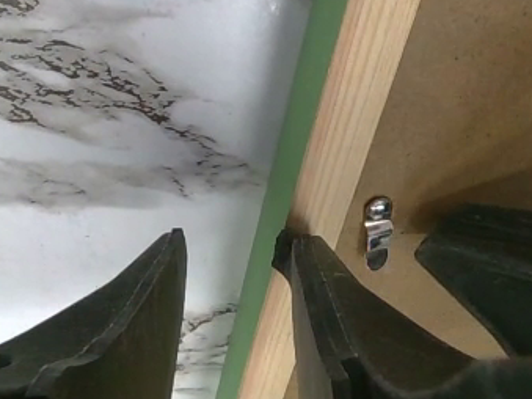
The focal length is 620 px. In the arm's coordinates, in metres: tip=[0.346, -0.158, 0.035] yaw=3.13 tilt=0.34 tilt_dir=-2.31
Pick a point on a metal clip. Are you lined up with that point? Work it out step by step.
Metal clip: at (378, 211)
Going straight down, the gripper lands at: (229, 201)
Offset right in the image ≈ 0.037 m
Offset up in the image ≈ 0.000 m
Image right, in the arm's axes = (cos(yaw), sin(yaw)) = (cos(3.13), sin(3.13)) = (-1.000, 0.012)
Image up, in the arm's axes = (-sin(yaw), cos(yaw)) = (-0.012, -1.000)
Move = offset right × image right + offset up × image up = 0.037 × (-1.000, 0.012) + 0.000 × (-0.012, -1.000) = (-0.037, 0.000) m
Target = tip + move = (0.346, -0.158) + (-0.037, 0.000) = (0.309, -0.158) m
Distance to move = √((-0.037)² + 0.000²) = 0.037 m
Lined up (within 0.02 m)? 0.037 ≥ 0.02, so no
